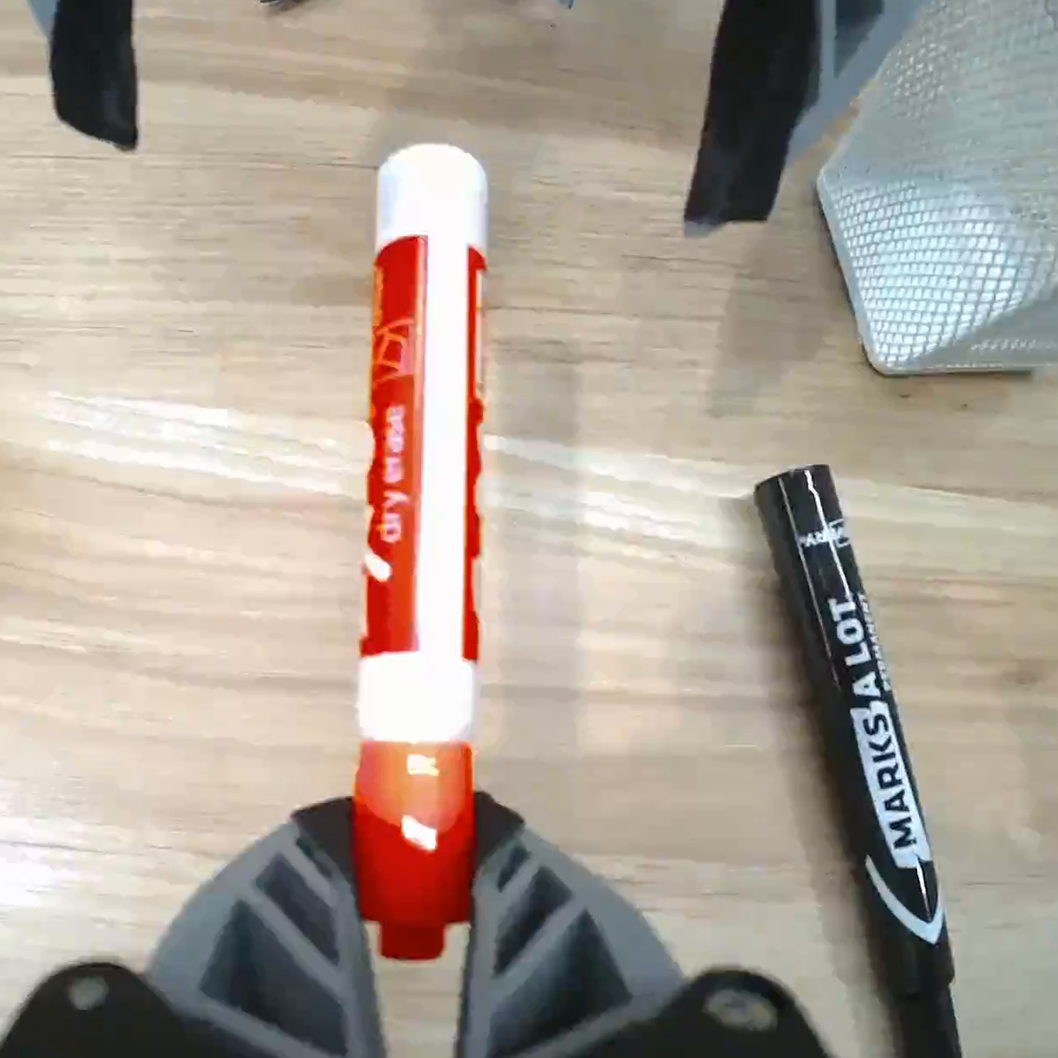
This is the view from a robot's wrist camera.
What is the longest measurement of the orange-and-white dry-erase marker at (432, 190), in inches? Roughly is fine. 5 inches
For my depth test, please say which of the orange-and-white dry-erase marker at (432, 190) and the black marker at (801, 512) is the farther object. the black marker
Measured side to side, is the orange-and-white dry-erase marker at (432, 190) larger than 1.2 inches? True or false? false
